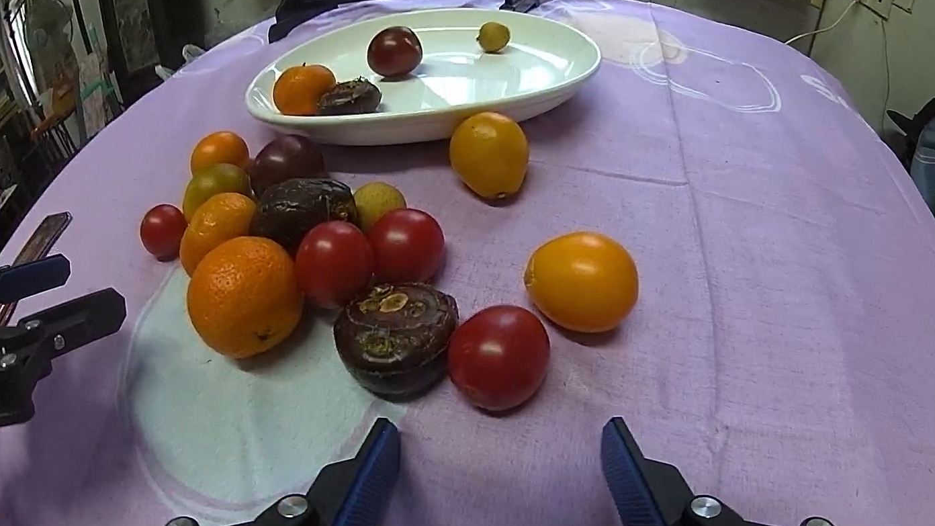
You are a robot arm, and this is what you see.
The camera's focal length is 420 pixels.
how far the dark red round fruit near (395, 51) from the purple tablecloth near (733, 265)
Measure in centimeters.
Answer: Around 26.5 centimeters, point to point.
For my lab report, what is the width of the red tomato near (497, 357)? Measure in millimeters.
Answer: It measures about 31 millimeters.
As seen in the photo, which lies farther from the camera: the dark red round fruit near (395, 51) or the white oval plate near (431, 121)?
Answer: The dark red round fruit, it's more distant.
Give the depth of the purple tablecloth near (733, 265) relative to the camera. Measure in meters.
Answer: Close to 0.168 meters.
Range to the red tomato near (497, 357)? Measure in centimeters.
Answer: Roughly 11.4 centimeters.
